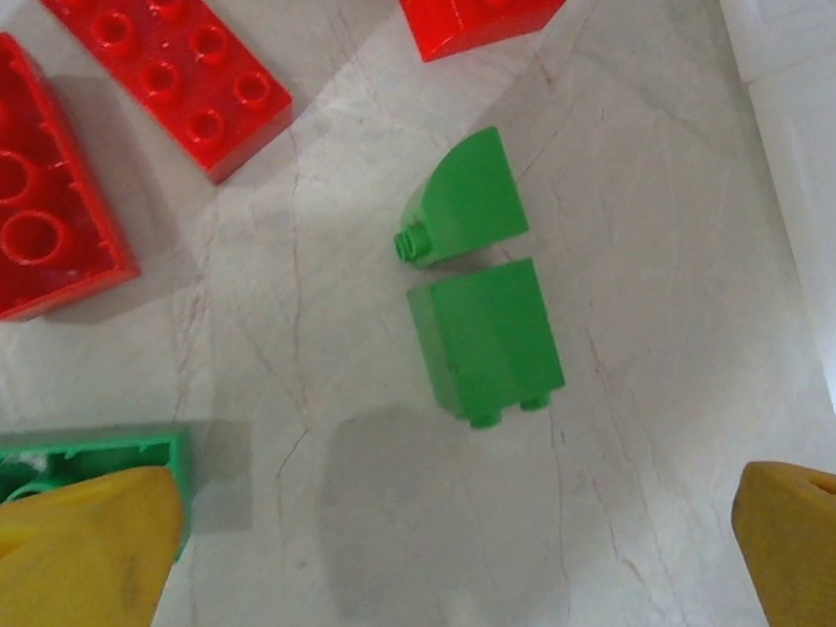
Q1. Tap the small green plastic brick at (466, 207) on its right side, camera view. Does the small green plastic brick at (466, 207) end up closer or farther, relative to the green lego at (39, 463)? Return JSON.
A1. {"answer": "closer"}

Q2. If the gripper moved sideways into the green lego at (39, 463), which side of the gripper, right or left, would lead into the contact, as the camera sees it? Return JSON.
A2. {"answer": "left"}

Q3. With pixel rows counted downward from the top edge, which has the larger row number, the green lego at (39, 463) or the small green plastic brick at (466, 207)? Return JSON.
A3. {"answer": "the green lego"}

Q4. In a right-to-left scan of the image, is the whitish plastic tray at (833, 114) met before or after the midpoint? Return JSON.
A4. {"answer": "before"}

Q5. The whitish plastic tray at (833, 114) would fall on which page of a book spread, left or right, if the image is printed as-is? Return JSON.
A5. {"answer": "right"}

